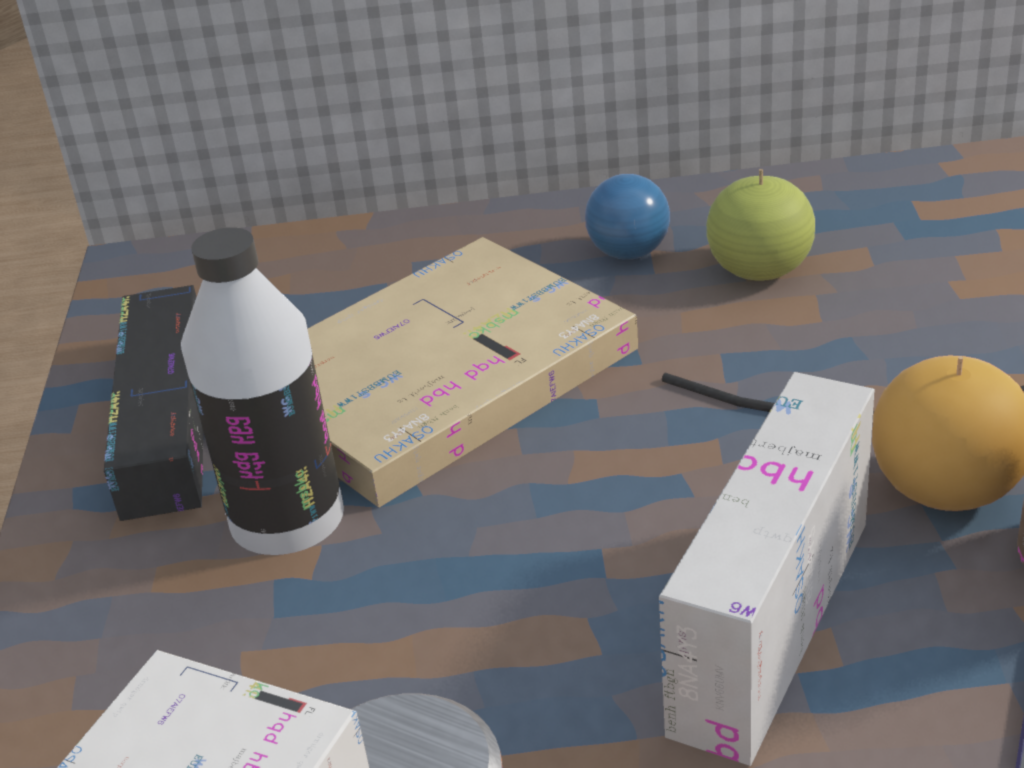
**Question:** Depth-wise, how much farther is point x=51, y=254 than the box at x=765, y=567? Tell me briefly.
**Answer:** I'd say 211.6 cm.

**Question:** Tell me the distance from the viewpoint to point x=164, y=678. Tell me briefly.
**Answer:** I'd say 44.5 cm.

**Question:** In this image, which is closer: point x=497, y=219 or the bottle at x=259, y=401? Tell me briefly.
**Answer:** The nearer one is the bottle at x=259, y=401.

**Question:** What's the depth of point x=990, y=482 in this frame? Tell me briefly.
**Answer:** 73.3 cm from the camera.

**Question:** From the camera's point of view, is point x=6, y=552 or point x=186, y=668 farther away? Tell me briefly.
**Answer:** That's point x=6, y=552.

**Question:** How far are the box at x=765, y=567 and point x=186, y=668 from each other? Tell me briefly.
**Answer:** roughly 27.0 cm

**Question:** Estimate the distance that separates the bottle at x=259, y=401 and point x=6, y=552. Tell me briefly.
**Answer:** Best guess: 19.1 cm.

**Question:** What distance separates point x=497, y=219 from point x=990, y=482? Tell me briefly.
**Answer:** Looks like 44.3 cm.

